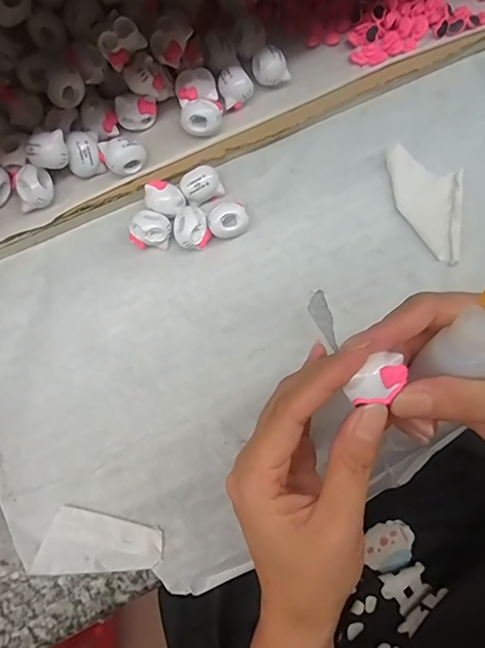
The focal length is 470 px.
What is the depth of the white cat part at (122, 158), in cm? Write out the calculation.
Edge pixels: (100, 155), (147, 155)
Actual size ≈ 2.9 cm
Apparent size = 147 - 100 = 47 px
Distance from the camera = focal length * actual size / apparent size = 470 * 2.9 / 47 = 29.0 cm
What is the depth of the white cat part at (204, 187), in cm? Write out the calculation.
Edge pixels: (182, 193), (219, 177)
Actual size ≈ 2.6 cm
Apparent size = sqrt((219 - 182)^2 + (193 - 177)^2) = 40 px
Distance from the camera = focal length * actual size / apparent size = 470 * 2.6 / 40 = 30.6 cm
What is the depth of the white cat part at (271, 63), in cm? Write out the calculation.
Edge pixels: (264, 46), (276, 85)
Actual size ≈ 2.6 cm
Apparent size = sqrt((276 - 264)^2 + (85 - 46)^2) = 41 px
Distance from the camera = focal length * actual size / apparent size = 470 * 2.6 / 41 = 29.8 cm
